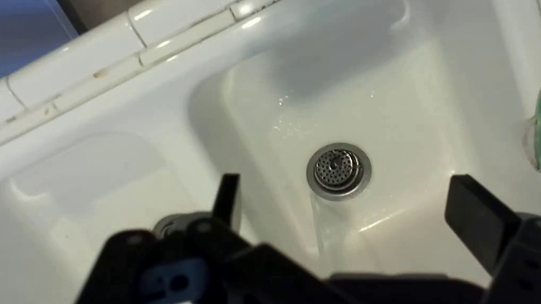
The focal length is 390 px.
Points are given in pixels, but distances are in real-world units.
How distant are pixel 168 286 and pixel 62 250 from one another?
0.73 metres

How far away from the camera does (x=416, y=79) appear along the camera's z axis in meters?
0.61

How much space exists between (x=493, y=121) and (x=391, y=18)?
8.10 inches

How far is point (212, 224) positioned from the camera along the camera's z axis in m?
0.12

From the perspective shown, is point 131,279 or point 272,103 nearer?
point 131,279

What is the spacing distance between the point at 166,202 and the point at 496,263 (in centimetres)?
64.1

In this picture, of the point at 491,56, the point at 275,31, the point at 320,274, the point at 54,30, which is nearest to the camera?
the point at 275,31

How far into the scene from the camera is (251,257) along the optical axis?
9.4 cm

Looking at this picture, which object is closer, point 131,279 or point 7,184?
point 131,279

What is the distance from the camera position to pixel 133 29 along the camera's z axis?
0.40 m

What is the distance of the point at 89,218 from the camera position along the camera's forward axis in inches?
28.41

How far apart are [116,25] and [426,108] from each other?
1.577ft

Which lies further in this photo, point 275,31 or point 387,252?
point 387,252

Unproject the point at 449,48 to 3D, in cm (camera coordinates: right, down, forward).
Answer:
(25.5, -14.8, 55.1)

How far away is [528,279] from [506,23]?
0.40 m

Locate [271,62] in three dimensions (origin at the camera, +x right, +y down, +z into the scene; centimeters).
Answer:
(0.1, -14.1, 60.4)

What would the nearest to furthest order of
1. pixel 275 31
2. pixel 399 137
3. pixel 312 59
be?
pixel 275 31 < pixel 312 59 < pixel 399 137

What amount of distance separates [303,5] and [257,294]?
0.35m

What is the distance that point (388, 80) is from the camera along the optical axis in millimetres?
616

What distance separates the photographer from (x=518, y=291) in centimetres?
8.2

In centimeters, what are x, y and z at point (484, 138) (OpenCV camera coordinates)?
(31.9, -2.0, 57.5)

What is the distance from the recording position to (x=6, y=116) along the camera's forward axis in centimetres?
43.2

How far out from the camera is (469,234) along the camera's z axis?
14.4cm
